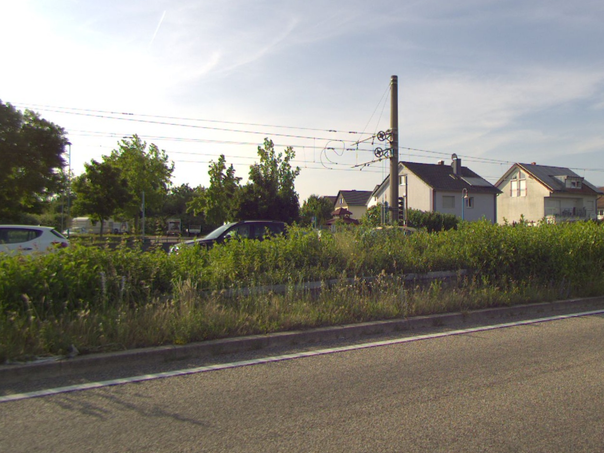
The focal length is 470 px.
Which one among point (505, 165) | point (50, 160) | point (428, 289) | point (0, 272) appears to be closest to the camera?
point (0, 272)

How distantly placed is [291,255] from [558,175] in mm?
66475

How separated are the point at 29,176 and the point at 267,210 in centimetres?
1759

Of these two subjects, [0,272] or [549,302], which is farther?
[549,302]

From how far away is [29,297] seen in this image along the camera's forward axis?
530 cm

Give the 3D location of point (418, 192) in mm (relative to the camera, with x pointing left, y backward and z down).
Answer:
(-13588, -53519, -3842)

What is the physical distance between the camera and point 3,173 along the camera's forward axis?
27.3m

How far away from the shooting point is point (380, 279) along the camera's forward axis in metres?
6.96

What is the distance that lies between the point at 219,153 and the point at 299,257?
4869 centimetres

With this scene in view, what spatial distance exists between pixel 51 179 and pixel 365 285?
1168 inches

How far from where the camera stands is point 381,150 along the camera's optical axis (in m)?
26.6

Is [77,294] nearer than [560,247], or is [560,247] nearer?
[77,294]

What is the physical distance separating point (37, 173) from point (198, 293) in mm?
25831

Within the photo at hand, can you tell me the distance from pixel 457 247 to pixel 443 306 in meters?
1.54

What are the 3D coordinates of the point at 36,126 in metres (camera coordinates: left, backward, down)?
(15.40, -28.70, -5.61)

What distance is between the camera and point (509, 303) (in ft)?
23.5

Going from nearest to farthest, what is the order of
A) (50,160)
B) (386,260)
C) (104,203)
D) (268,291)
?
(268,291), (386,260), (50,160), (104,203)

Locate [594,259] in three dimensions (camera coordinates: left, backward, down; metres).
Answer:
(-5.96, -9.14, 0.66)

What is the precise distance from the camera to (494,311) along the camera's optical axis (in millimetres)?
6969

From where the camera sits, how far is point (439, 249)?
26.0 ft

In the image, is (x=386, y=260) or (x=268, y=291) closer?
(x=268, y=291)

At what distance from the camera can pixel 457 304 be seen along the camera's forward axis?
679 centimetres

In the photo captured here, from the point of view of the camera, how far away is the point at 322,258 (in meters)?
7.57
